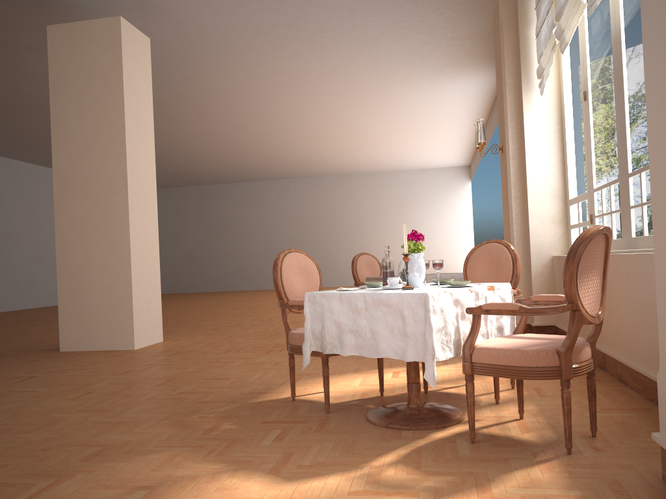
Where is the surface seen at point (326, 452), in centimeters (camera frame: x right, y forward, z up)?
(-3, 251, -86)

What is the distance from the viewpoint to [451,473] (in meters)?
2.20

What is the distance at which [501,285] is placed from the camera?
2.97 metres

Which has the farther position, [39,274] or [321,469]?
[39,274]

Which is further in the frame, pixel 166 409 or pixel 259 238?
pixel 259 238

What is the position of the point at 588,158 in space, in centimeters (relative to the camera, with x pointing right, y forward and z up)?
(206, 463, 79)

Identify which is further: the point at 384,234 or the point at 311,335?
the point at 384,234

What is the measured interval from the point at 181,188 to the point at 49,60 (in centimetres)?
1555

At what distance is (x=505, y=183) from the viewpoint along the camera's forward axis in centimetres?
600

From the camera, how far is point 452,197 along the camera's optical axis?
65.5ft

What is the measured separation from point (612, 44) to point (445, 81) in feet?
21.9

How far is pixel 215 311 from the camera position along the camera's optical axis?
11312mm

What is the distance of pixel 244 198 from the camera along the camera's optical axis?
838 inches

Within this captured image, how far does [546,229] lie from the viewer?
18.1 ft

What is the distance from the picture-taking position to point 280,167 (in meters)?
18.5

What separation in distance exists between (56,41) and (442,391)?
567cm

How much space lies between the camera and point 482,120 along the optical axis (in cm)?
596

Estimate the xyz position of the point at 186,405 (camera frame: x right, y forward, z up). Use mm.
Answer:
(-897, 3528, -910)

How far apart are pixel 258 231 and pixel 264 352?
52.0ft

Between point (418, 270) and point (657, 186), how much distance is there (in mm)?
1225

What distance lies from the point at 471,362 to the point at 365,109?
1008 cm

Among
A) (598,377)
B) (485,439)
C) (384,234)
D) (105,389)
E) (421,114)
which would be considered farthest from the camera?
(384,234)

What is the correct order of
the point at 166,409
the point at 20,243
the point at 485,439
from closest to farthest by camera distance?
the point at 485,439 → the point at 166,409 → the point at 20,243
